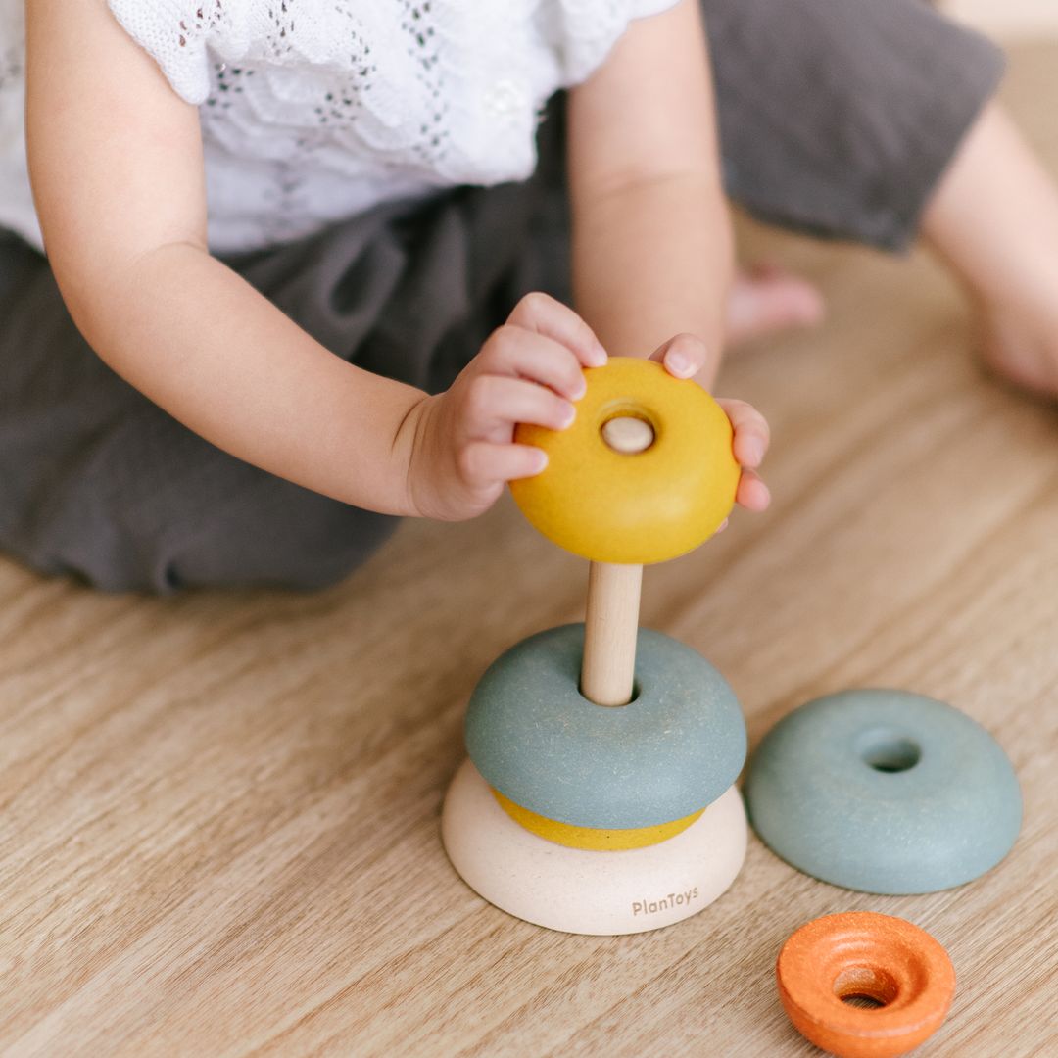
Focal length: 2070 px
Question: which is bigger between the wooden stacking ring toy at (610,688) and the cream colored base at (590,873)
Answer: wooden stacking ring toy

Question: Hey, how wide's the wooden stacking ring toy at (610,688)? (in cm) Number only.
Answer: 7.7

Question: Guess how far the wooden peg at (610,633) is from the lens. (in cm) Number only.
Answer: 62.9

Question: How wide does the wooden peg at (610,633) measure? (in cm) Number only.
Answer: 1.5

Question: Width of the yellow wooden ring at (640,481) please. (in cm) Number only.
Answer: 6.3

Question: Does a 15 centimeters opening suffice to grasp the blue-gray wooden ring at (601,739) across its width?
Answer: Yes

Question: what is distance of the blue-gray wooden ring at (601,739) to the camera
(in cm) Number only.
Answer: 62.6

